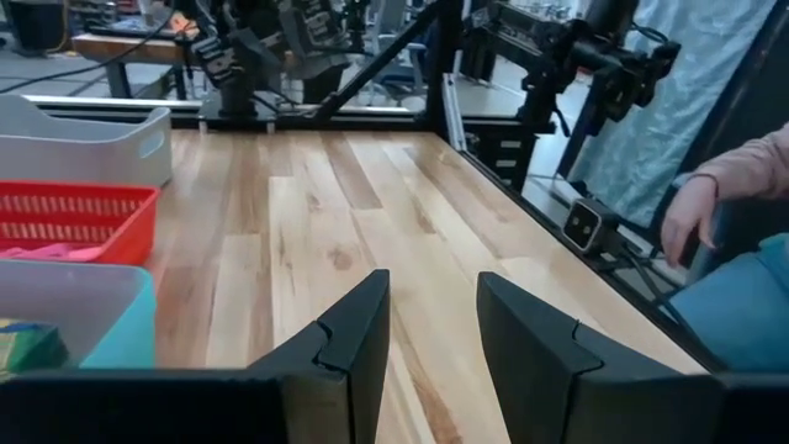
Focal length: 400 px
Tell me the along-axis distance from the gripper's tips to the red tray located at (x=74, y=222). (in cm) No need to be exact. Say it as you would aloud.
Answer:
twenty-three centimetres
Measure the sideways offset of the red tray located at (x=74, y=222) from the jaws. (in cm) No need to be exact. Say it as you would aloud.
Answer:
thirty centimetres to the left
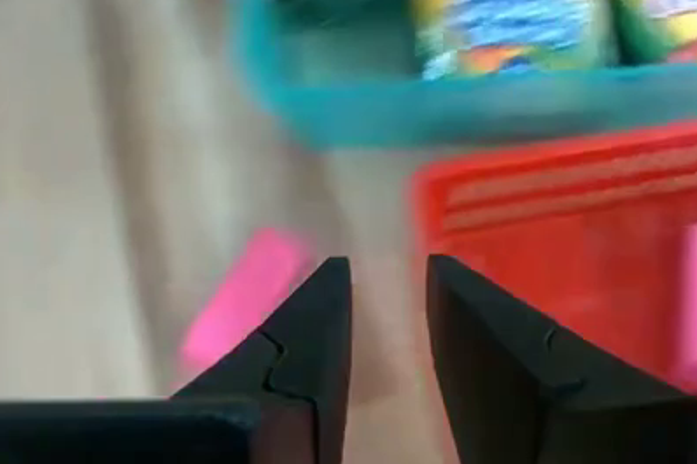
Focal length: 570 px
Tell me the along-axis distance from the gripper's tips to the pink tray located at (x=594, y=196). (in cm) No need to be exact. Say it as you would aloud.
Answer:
ten centimetres
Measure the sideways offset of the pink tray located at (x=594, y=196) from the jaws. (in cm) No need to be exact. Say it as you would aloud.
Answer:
eight centimetres to the right
